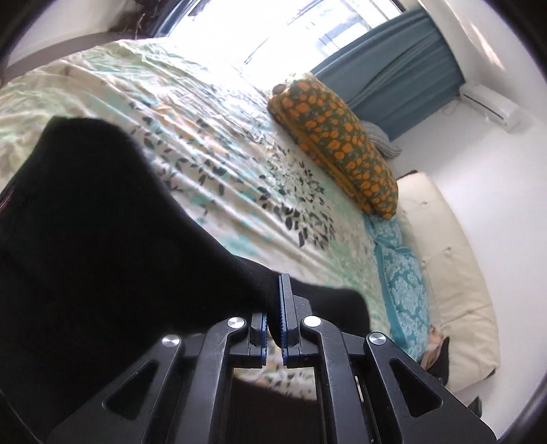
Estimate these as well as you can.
ok so the surface at <326, 232> and the surface at <288, 259>, which one is further away from the camera in this shot the surface at <326, 232>
ok so the surface at <288, 293> and the surface at <426, 252>, which one is further away from the camera in this shot the surface at <426, 252>
ok so the surface at <415, 337> and the surface at <417, 149>, which one is further away from the camera in this shot the surface at <417, 149>
What's the length of the vector from the surface at <415, 337> to the surface at <417, 149> in centimeters? 203.8 centimeters
what depth is the surface at <323, 80> at
Measure in centimeters. 169.1 centimeters
